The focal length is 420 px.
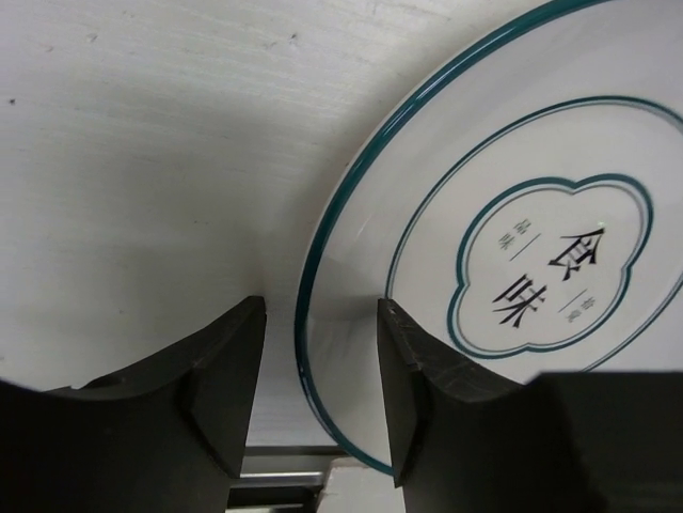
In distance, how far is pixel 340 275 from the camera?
14.8 cm

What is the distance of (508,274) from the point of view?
0.160 m

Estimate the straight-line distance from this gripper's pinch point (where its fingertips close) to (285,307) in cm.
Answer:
1.4

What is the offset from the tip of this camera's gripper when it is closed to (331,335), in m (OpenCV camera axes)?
(0.005, 0.012, 0.011)

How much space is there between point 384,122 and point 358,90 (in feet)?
0.040

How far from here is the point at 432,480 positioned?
0.226 ft

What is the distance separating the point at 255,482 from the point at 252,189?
145 mm

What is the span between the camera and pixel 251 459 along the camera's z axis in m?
0.191

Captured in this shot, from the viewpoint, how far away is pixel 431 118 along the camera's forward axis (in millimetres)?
126

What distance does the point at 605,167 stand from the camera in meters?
0.145

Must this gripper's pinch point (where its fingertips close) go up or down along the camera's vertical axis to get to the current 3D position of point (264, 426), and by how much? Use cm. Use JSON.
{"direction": "down", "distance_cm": 5.6}

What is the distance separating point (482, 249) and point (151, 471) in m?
0.127

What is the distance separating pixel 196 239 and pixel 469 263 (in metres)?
0.097

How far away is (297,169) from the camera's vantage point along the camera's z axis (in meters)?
0.131

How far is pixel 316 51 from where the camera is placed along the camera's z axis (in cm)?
11.6

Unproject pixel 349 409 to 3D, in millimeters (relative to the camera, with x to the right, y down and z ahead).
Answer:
(7, 65, 182)

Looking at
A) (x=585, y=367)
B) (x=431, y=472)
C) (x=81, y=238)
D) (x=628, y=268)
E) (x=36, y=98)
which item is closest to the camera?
(x=431, y=472)

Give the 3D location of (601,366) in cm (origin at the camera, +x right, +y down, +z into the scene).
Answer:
(12.6, 5.0, 19.5)

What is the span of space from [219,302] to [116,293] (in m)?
0.034

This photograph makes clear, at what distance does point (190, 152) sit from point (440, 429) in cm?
10.1

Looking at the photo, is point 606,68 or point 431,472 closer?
point 431,472

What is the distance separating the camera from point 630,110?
0.136 meters

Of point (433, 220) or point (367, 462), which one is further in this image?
point (367, 462)

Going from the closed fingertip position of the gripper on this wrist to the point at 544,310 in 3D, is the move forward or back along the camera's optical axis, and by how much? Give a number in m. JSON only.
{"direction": "forward", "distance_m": 0.023}

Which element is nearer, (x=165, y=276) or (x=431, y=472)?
(x=431, y=472)

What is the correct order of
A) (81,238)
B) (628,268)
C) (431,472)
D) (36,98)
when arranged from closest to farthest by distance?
(431,472) → (36,98) → (81,238) → (628,268)

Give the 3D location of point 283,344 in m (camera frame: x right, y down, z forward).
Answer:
(-0.020, 0.033, 0.163)
